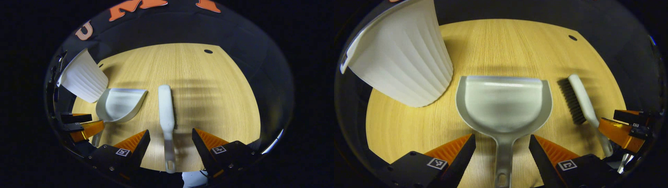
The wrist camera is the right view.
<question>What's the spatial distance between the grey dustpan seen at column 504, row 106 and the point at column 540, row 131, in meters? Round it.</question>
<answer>Close to 0.08 m.</answer>
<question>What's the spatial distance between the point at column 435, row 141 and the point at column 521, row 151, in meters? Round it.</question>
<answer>Close to 0.14 m.</answer>
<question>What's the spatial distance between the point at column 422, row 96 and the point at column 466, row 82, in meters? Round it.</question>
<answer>Close to 0.08 m.</answer>
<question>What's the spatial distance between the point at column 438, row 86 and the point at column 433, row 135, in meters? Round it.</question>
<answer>Close to 0.10 m.</answer>
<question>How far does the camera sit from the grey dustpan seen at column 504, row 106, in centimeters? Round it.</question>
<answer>18 cm from the camera.</answer>
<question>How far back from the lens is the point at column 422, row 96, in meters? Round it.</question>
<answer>Roughly 0.14 m.</answer>
